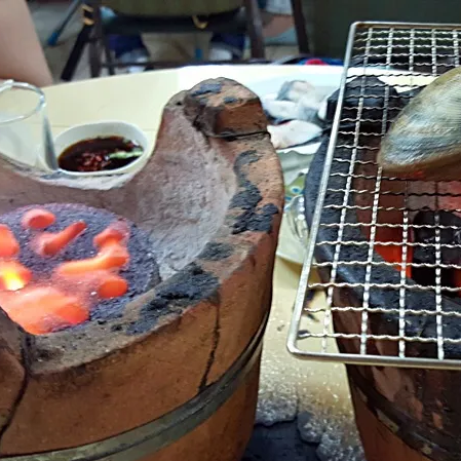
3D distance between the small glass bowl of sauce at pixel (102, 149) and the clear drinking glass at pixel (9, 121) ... 7.7 centimeters
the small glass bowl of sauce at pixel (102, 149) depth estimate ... 70.1 centimeters
